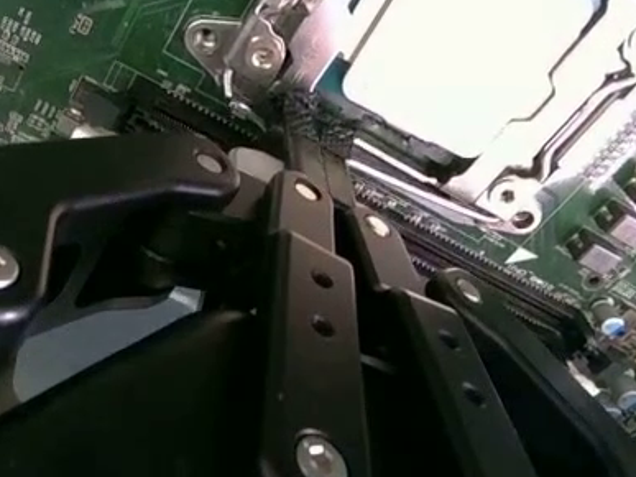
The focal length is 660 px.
Question: depth from camera for the point at (544,58)
Answer: Approximately 14.3 centimeters

Question: The point at (40,252) is how far from the camera?
Answer: Approximately 7.4 centimeters

Question: What's the camera's distance to the point at (339,74)?
Answer: Approximately 14.4 centimeters

Question: please estimate depth for the point at (531,303)
Answer: Approximately 18.9 centimeters

Question: What's the camera's distance to the point at (244,43)?
Answer: Approximately 13.9 centimeters

